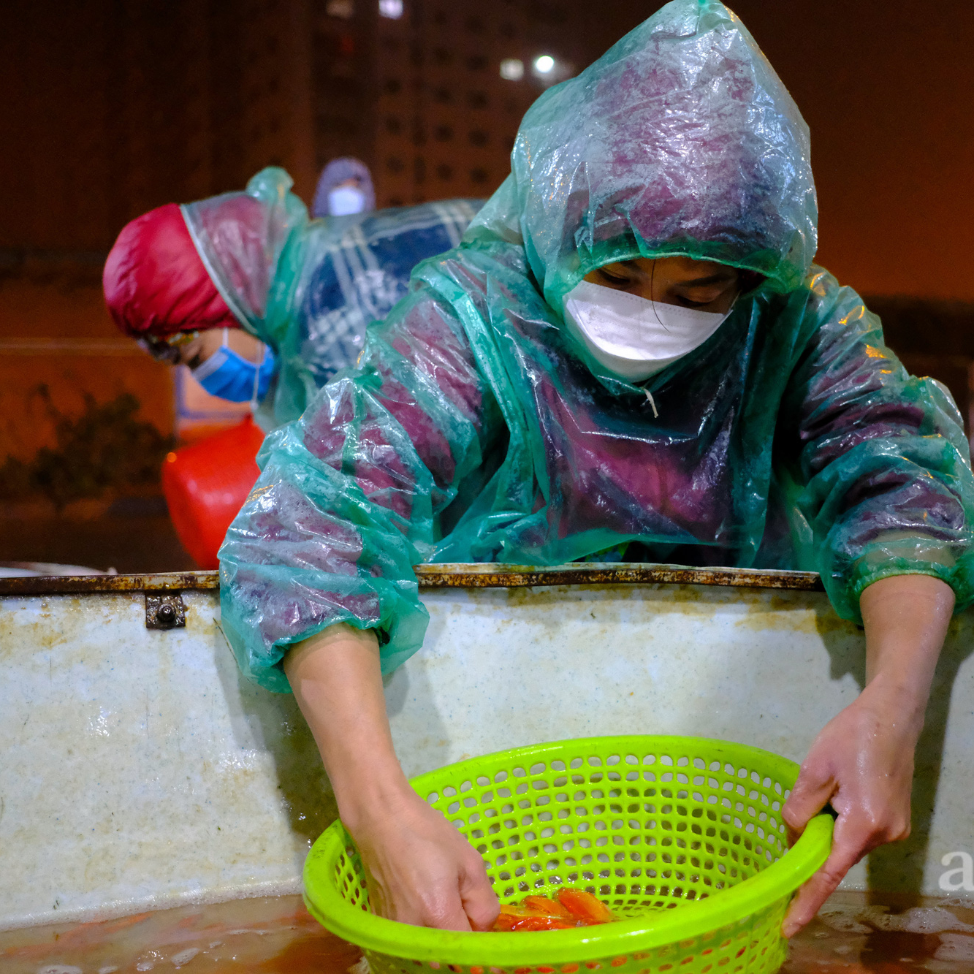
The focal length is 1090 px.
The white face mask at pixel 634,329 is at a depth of 1080 millimeters.
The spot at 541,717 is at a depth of 1186 millimeters.
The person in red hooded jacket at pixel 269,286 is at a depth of 1861 millimeters.
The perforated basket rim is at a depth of 687 millimeters.
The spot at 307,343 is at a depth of 1758 millimeters.
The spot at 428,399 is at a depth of 1094 millimeters.
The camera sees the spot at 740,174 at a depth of 1003 millimeters.
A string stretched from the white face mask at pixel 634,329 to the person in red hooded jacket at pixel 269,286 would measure 1004 millimeters.
